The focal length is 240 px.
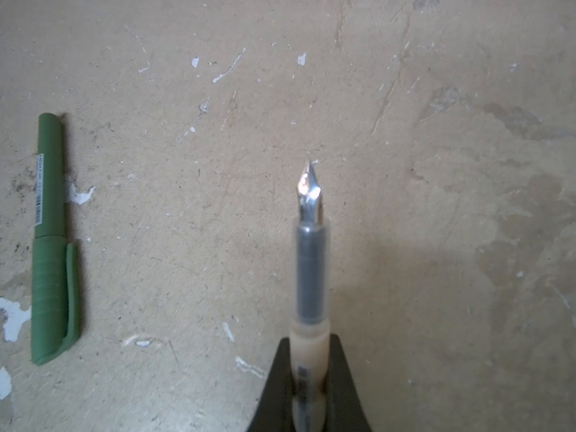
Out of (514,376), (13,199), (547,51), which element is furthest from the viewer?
(13,199)

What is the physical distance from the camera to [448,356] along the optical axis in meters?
0.10

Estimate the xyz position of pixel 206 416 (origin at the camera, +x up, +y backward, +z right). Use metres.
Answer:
(-0.085, -0.112, -0.036)

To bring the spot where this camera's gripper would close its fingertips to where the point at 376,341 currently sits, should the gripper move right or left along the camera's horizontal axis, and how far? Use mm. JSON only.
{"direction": "right", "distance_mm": 35}

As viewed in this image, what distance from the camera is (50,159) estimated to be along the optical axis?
15.3cm

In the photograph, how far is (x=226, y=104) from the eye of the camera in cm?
15.2

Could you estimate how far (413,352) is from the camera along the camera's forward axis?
4.07 inches

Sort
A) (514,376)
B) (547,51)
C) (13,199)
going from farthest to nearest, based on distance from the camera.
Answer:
(13,199) → (547,51) → (514,376)

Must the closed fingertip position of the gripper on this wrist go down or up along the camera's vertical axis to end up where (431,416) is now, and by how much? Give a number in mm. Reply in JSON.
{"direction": "down", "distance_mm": 28}

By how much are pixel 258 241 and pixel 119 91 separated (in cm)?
13.8

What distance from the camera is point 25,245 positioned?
0.15m

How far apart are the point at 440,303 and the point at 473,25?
0.499 feet

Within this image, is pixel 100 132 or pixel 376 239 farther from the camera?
pixel 100 132

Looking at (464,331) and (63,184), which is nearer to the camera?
(464,331)

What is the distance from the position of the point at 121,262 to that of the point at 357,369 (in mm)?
131

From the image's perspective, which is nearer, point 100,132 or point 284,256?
point 284,256

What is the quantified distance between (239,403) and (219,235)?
0.242 ft

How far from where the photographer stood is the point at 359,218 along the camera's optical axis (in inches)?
4.78

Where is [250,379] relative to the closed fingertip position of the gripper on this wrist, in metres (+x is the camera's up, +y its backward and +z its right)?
(-0.020, -0.018, -0.022)

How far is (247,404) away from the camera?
0.11m

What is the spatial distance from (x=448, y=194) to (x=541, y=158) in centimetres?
4.9

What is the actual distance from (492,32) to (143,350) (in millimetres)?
250

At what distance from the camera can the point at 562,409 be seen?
9.0 cm

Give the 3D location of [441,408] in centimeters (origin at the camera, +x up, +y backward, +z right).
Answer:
(-7.4, -9.7, 6.4)

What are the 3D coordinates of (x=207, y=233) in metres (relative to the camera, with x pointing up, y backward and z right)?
(-0.009, -0.134, -0.043)

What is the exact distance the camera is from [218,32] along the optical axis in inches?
6.63

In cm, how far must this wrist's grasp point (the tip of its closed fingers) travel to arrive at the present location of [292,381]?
2.1
